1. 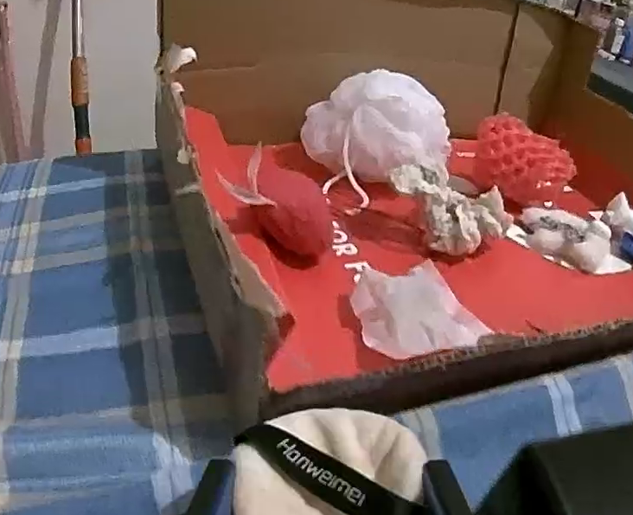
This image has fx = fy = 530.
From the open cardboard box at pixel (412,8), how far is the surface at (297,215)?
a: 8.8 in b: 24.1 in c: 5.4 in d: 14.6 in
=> a
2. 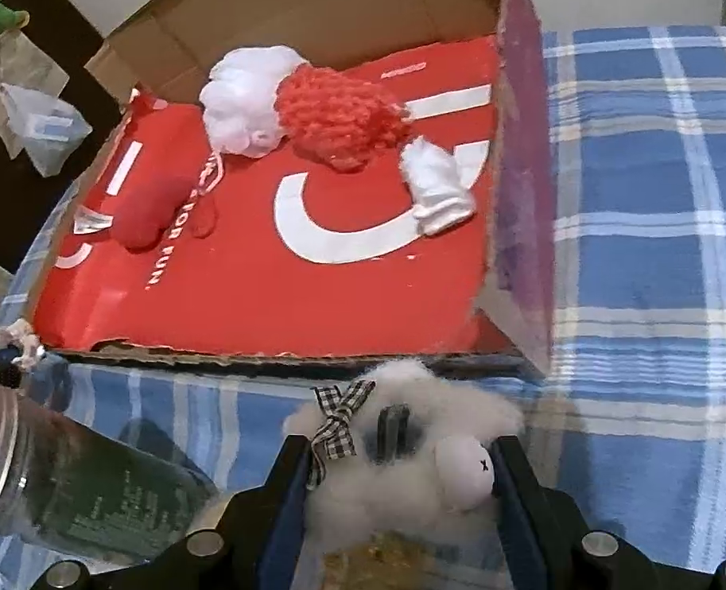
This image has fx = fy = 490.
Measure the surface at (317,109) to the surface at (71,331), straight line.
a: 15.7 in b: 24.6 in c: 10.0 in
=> c
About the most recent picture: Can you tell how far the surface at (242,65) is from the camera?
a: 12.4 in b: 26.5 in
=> a
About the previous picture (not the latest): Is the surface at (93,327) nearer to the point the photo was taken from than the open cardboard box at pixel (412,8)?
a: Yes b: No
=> a
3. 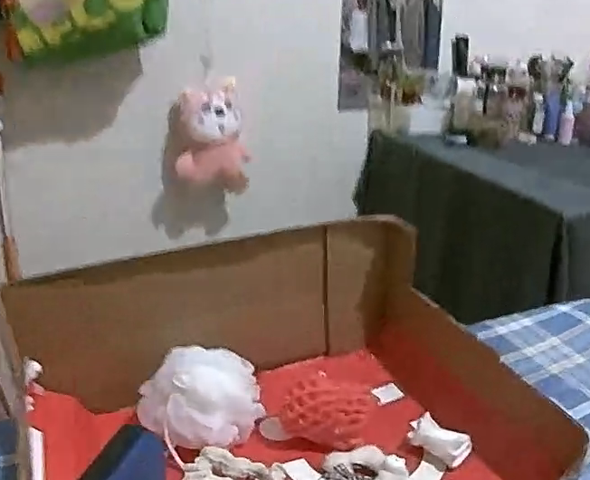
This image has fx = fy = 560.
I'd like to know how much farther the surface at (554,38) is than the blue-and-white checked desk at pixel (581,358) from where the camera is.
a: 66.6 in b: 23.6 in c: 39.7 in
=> c
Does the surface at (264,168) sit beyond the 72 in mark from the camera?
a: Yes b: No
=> b
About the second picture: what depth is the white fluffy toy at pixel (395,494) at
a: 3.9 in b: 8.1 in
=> a
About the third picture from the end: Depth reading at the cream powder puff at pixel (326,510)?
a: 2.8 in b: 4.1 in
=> b
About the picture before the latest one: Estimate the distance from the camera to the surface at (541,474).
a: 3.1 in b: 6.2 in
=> b
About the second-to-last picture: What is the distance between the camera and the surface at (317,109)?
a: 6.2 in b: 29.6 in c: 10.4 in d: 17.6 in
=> c
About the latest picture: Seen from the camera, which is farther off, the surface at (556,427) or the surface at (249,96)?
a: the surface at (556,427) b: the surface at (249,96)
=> b
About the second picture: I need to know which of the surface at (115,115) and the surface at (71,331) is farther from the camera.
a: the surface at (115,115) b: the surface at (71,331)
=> a
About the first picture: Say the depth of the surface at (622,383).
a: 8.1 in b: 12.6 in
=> a
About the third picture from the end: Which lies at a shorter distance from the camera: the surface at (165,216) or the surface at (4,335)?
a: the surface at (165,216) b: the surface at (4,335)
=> b
